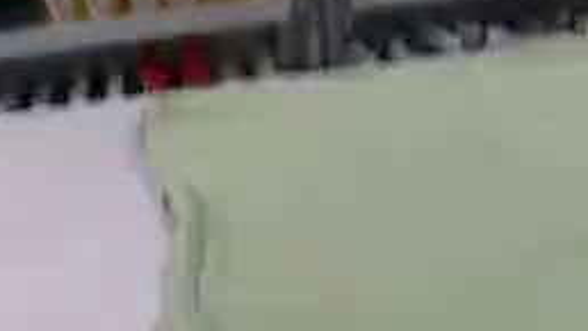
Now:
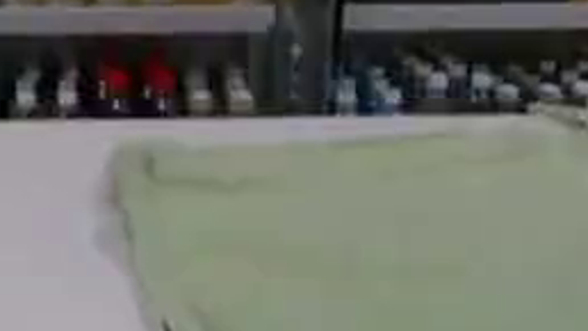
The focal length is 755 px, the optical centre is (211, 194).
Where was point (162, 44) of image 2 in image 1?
[196, 42]
